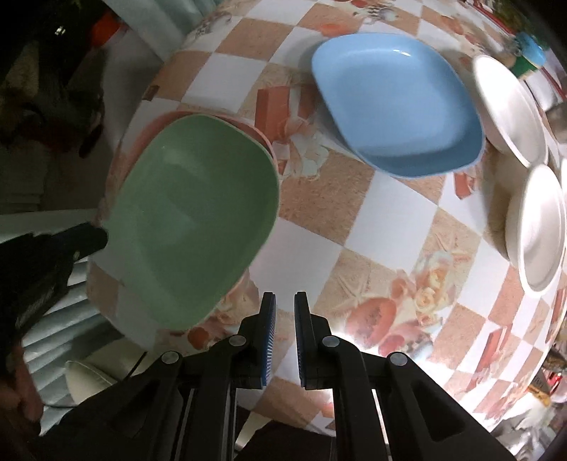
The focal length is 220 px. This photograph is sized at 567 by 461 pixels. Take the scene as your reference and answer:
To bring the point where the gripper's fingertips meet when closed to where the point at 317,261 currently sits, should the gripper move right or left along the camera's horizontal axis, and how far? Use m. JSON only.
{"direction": "right", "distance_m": 0.023}

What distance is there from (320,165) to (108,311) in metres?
0.282

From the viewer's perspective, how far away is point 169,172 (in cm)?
15.0

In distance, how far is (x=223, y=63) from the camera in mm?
153

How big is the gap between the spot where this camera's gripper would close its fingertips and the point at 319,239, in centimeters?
5.6

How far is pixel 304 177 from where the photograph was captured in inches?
6.28

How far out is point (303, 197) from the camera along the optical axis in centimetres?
16.1

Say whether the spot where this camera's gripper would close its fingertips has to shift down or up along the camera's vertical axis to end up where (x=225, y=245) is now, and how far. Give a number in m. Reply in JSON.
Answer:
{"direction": "up", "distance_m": 0.034}

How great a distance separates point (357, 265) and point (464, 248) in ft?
0.348

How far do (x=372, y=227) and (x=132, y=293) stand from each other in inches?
9.35

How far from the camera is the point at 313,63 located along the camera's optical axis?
0.404ft

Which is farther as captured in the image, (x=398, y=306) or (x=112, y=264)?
(x=112, y=264)

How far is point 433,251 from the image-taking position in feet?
0.498

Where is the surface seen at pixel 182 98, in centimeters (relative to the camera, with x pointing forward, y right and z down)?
(15.9, -9.9, -13.8)

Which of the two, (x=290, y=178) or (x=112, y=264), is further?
(x=112, y=264)

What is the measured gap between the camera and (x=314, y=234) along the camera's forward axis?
16.2 centimetres

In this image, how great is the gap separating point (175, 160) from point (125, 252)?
89 millimetres

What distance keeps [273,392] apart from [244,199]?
18.0cm

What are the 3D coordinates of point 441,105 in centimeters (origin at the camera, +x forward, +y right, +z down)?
(13.5, 14.6, -12.8)

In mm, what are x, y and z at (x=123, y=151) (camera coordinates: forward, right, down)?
(169, -172, -96)

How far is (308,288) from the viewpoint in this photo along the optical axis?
0.543 ft

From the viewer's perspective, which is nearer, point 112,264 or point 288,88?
point 288,88

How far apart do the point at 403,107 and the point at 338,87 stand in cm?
5.9

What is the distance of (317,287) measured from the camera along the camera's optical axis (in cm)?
16.5

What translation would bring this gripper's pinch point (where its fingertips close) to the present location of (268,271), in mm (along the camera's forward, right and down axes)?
(39, -15, -14)
